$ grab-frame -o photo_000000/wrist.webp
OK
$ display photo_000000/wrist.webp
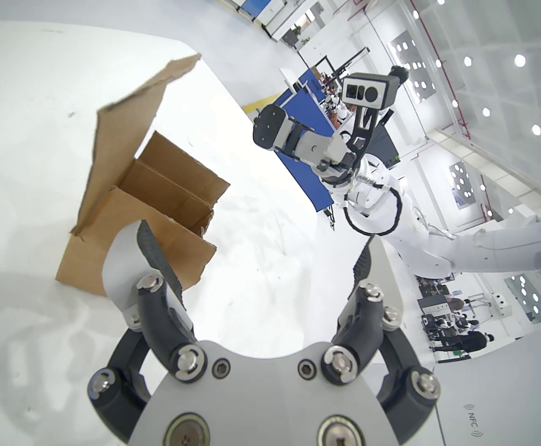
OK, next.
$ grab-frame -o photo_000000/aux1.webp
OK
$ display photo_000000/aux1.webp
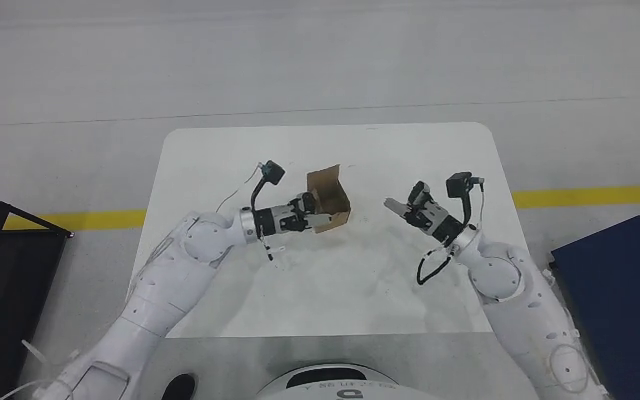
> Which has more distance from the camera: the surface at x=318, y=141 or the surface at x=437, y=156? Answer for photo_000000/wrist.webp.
surface at x=437, y=156
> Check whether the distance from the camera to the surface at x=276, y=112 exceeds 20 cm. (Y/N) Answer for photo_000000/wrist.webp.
Y
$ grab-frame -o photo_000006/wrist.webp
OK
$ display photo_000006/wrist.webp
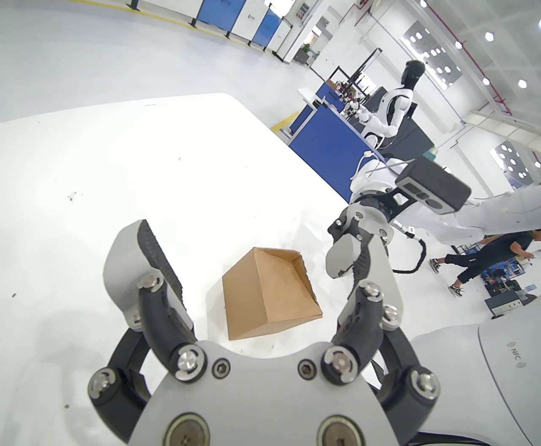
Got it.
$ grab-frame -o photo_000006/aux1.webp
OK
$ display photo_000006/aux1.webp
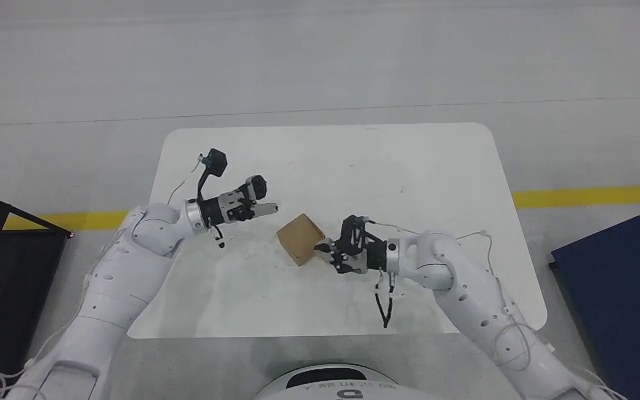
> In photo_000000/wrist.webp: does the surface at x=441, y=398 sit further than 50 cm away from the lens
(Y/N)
N
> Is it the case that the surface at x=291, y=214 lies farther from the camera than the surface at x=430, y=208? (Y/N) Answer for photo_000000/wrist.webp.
N
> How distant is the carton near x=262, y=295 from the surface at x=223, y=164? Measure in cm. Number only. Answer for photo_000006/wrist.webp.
30.9
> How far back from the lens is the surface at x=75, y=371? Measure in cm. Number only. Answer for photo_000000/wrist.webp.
13.4
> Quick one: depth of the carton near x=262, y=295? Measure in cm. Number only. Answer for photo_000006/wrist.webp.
19.7
